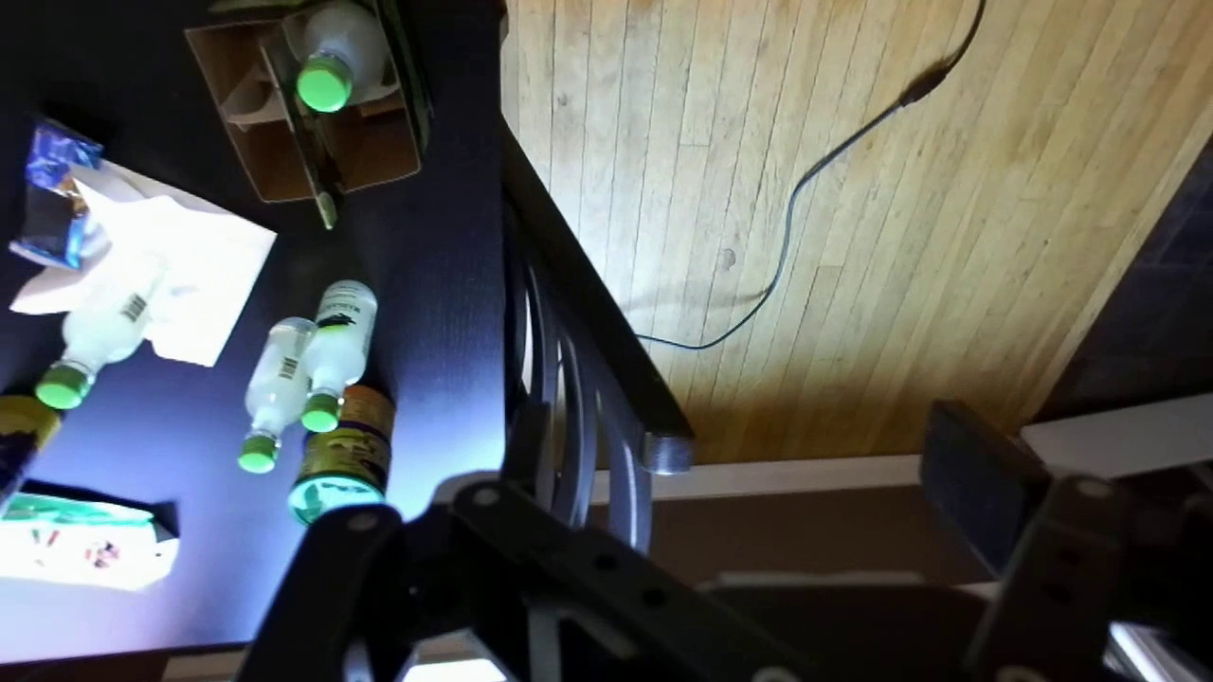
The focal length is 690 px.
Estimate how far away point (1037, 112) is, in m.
1.525
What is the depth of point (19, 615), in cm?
86.7
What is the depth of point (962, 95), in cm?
147.1
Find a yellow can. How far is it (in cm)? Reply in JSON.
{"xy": [347, 453], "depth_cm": 64.8}
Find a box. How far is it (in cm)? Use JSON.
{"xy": [376, 134], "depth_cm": 49.5}
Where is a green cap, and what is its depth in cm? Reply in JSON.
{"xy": [326, 79], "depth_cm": 37.8}
